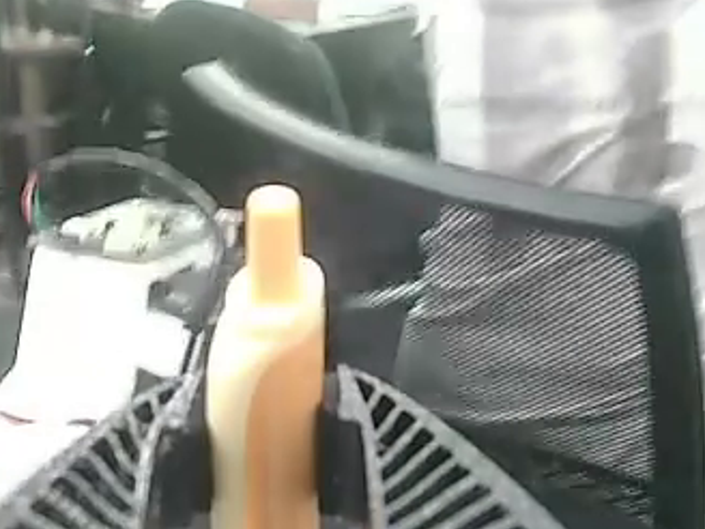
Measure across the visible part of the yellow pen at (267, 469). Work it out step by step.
True span ≈ 1.3 cm
Edges: (214, 469), (315, 470)
Apparent span = √((315 − 214)² + (470 − 469)²) = 101 px
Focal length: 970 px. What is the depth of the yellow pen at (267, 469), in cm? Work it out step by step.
Depth = focal length × true span ÷ apparent span = 970 × 1.3 ÷ 101 = 12.5 cm
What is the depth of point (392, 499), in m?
0.10
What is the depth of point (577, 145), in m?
0.71
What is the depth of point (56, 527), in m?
0.10
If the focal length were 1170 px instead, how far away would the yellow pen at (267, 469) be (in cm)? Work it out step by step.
Depth = focal length × true span ÷ apparent span = 1170 × 1.3 ÷ 101 = 15.1 cm
